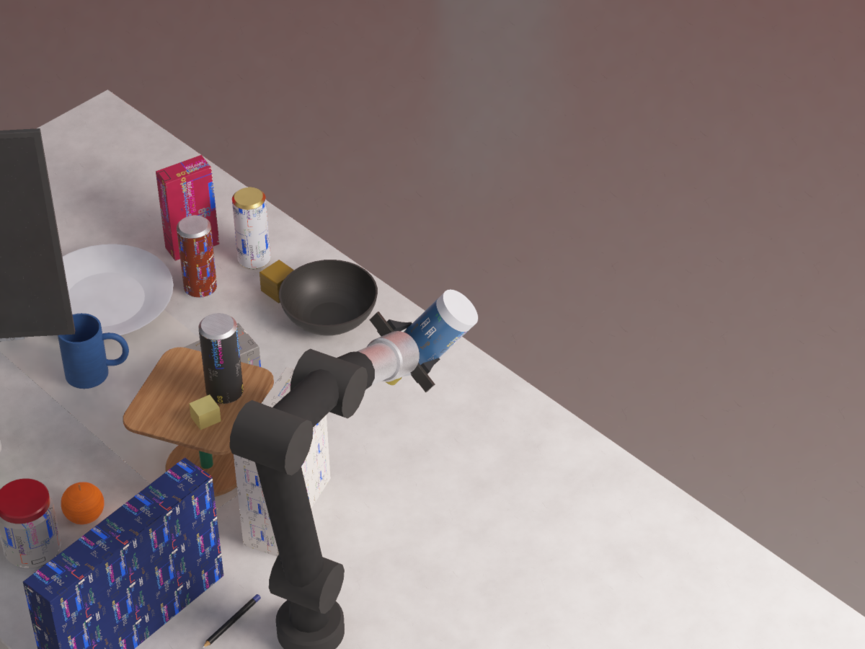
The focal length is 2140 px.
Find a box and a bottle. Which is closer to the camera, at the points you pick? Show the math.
Box: pixel (186, 198), depth ≈ 339.6 cm
Bottle: pixel (441, 326), depth ≈ 291.4 cm
Comparison: 291.4 < 339.6
Answer: bottle
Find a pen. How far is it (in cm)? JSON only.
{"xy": [232, 620], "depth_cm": 292.2}
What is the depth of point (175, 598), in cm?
291.8
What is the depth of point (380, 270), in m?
4.486
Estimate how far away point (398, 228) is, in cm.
458.2
